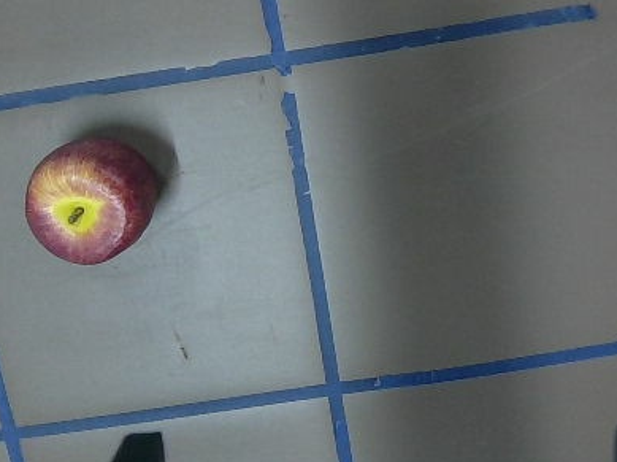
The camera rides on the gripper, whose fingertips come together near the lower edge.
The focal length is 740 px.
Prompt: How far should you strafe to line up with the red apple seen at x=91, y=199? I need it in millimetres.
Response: My estimate is 155 millimeters left.

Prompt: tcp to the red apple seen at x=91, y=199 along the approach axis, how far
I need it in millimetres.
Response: About 279 millimeters.

